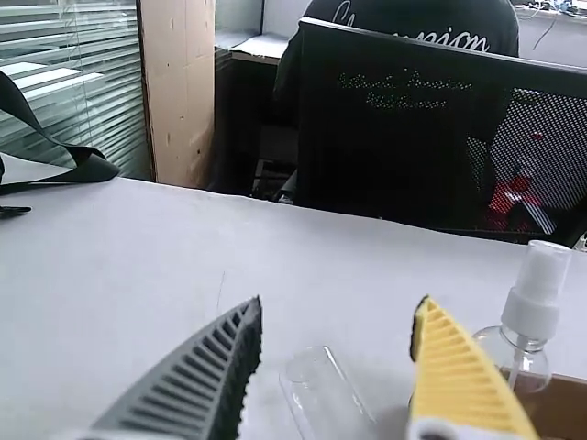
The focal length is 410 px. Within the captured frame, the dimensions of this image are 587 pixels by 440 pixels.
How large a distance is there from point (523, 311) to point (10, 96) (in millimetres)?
622

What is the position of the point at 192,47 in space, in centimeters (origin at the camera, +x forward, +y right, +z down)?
(152.1, -37.5, -63.9)

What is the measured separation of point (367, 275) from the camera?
439mm

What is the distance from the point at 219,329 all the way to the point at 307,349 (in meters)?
0.250

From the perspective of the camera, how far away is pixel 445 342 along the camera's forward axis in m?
0.108

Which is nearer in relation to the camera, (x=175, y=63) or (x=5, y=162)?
(x=5, y=162)

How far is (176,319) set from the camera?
0.355m

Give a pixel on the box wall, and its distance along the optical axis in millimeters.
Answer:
[561, 402], 267 millimeters

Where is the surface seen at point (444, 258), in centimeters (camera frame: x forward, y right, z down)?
(48.2, 17.4, 4.4)

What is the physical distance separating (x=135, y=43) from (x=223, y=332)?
126.1cm

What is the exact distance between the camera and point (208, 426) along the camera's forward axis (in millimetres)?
80

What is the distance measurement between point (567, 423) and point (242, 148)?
210.6 cm

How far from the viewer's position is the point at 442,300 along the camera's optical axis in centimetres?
41.4

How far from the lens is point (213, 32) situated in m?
1.700

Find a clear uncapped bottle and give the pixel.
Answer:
(320,393)

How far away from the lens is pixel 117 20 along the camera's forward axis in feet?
3.516

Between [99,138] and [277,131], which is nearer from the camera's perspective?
[99,138]

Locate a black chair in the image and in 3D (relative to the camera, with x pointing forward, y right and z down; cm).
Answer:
(414, 127), at (61.9, 17.8, -14.0)

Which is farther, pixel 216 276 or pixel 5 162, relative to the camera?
pixel 5 162

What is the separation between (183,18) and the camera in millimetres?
1413
